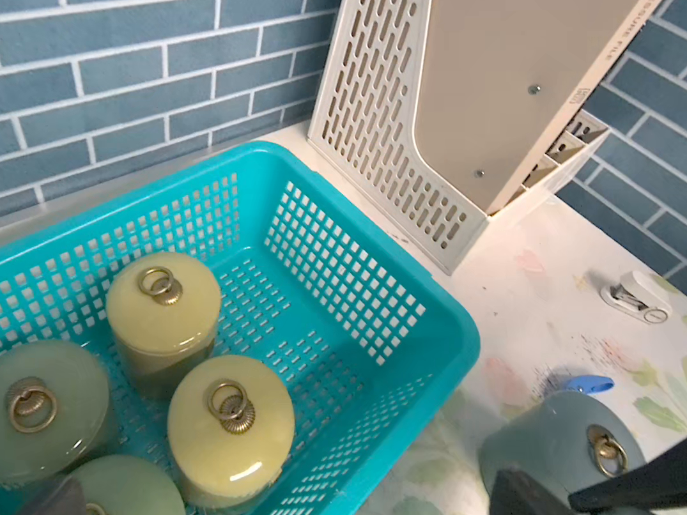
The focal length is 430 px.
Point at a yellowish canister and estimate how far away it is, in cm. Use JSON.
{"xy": [162, 303], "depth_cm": 30.2}
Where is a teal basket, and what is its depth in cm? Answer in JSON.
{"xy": [337, 309], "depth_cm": 41.5}
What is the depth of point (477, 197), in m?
0.44
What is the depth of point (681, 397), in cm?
45.4
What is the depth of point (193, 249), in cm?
41.8
